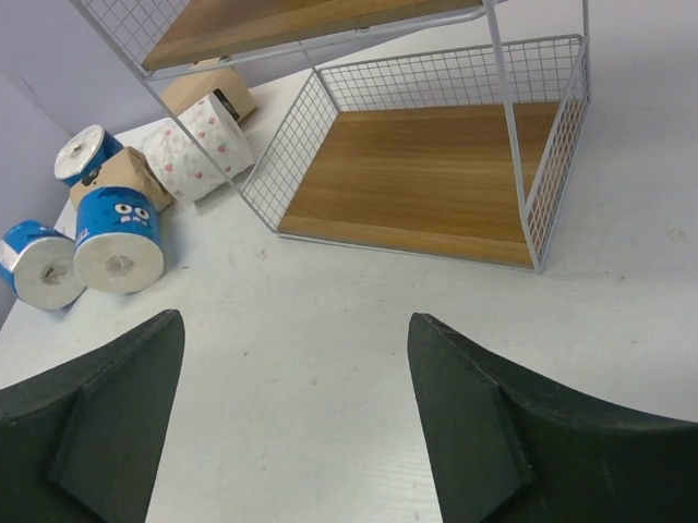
lens-to-spot at (637,155) distance	43.7 centimetres.
lens-to-spot at (392,227) distance	49.3 centimetres.
lens-to-spot at (465,469) distance	10.1 centimetres.
lens-to-spot at (9,177) distance	82.4 centimetres.
lens-to-spot at (88,35) distance	73.5 centimetres.
lens-to-spot at (618,78) distance	48.8 centimetres.
distance camera to the spot at (155,345)	11.5 centimetres.
the spot at (392,227) ↔ the spot at (9,177) distance	76.6 centimetres.
